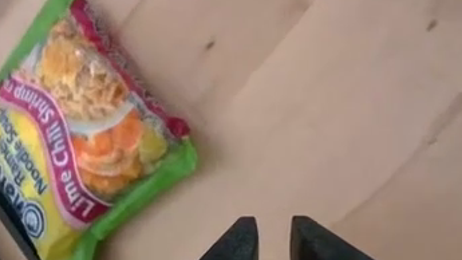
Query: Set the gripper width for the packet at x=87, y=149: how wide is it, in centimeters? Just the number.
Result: 10.1
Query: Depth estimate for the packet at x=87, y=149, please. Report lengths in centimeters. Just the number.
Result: 22.6
